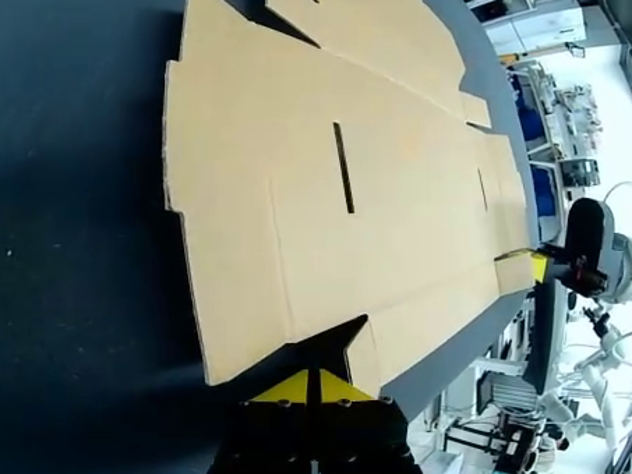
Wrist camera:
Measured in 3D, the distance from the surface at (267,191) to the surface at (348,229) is 43 mm.
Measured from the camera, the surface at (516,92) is 2904 mm away.
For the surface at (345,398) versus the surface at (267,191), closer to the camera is the surface at (345,398).
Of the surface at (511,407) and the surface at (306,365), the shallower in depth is the surface at (306,365).
